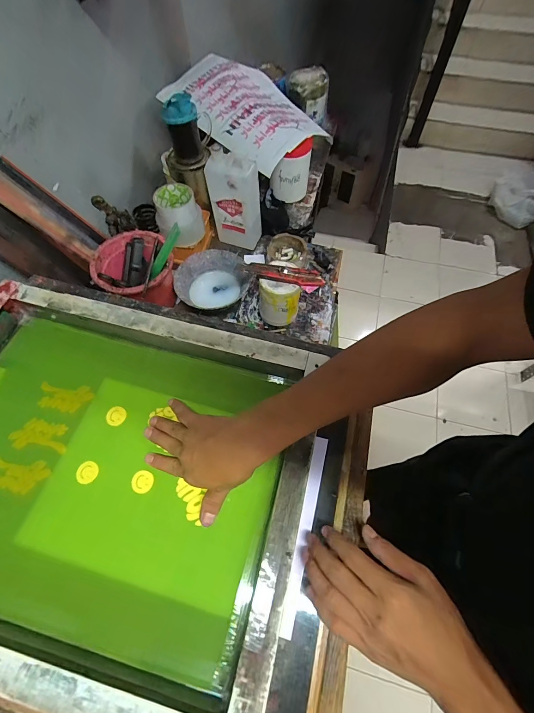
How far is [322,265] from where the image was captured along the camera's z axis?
75.3 cm

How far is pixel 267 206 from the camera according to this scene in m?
0.809

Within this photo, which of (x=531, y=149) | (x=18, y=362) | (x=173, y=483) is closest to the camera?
(x=173, y=483)

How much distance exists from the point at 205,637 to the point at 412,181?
99.07 inches

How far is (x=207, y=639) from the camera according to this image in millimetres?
330

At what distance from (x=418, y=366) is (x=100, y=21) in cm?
100.9

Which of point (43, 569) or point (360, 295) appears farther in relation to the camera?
point (360, 295)

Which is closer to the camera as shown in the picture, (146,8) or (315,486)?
(315,486)

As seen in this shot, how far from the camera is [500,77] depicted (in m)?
1.919

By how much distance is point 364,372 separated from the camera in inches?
11.71

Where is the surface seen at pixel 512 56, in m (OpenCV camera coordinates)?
(1.400, -1.705, 1.820)

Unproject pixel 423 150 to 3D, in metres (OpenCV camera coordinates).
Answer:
(1.063, -1.395, 2.168)

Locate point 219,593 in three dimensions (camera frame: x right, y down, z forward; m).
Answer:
(-0.053, 0.261, 0.353)

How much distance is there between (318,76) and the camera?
0.884m

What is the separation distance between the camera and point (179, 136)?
667mm

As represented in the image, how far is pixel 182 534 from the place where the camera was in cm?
38.0

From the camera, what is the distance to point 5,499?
38.7cm

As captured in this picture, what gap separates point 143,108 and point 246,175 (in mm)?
464

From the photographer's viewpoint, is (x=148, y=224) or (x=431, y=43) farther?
(x=431, y=43)

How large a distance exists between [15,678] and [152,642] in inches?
4.54

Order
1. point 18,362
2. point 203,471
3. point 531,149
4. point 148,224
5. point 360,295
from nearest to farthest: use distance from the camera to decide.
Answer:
1. point 203,471
2. point 18,362
3. point 148,224
4. point 360,295
5. point 531,149

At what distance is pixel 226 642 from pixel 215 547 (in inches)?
3.39

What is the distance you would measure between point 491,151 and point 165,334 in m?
2.646
